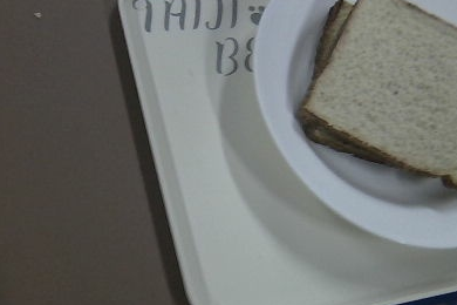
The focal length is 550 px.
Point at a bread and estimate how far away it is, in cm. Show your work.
Pixel: (409, 93)
Edges: (392, 164), (441, 19)
Span in the image = √((441 - 392)² + (164 - 19)²) = 153 px
True span ≈ 10.9 cm
Depth = focal length · true span / span in the image = 550 · 10.9 / 153 = 39.2 cm
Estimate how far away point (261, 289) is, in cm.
34.4
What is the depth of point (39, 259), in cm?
32.0
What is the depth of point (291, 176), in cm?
37.4
